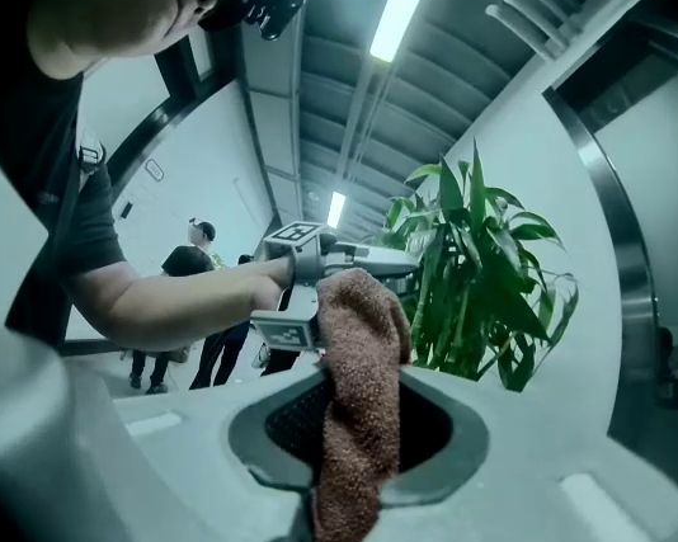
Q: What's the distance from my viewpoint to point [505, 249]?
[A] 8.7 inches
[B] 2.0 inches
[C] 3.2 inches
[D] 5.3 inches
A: [A] 8.7 inches
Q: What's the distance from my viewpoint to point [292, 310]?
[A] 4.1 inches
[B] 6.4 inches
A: [B] 6.4 inches
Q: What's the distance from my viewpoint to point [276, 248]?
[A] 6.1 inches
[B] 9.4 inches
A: [B] 9.4 inches
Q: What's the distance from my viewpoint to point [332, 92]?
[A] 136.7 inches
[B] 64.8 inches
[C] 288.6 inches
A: [B] 64.8 inches
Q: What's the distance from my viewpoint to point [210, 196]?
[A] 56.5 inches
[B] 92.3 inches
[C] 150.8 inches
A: [B] 92.3 inches
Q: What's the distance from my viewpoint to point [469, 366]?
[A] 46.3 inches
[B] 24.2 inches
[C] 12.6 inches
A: [C] 12.6 inches
